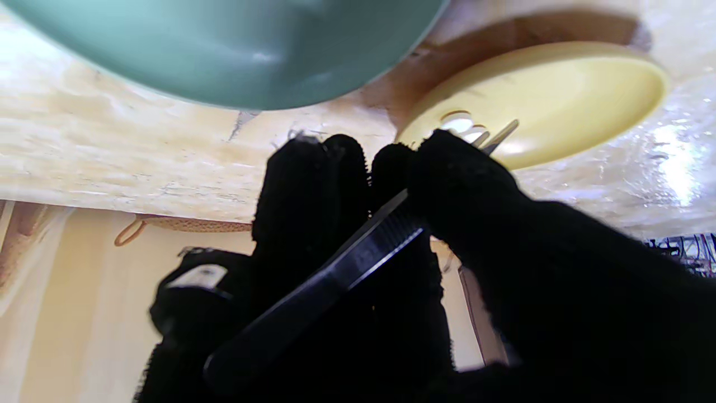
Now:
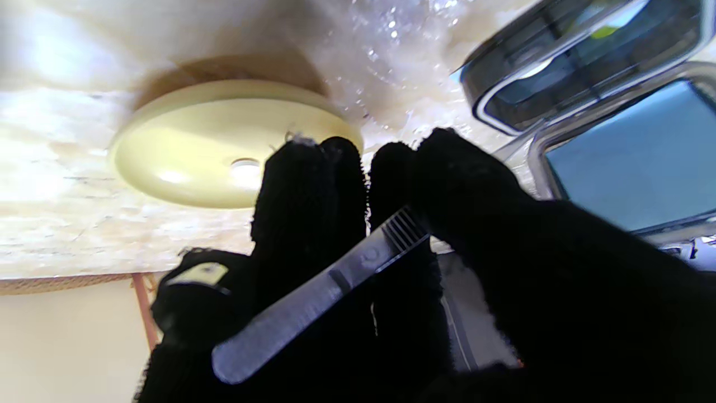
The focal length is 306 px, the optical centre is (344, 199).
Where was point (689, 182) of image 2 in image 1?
out of view
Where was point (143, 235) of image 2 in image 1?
hidden
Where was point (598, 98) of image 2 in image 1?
out of view
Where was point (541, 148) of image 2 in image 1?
out of view
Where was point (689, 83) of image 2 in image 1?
out of view
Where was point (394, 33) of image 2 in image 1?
out of view
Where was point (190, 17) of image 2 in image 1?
out of view
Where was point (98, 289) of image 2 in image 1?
[244, 234]
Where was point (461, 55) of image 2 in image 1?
out of view
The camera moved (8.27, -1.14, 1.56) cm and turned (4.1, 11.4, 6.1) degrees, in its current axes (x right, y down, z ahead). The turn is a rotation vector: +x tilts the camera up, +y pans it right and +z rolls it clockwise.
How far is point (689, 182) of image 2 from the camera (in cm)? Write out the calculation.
Same point in image 1: out of view, so can't triangulate
Depth ≈ 11.3 cm
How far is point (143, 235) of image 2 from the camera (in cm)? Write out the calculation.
Same point in image 1: hidden, so can't triangulate
Depth ≈ 26.2 cm
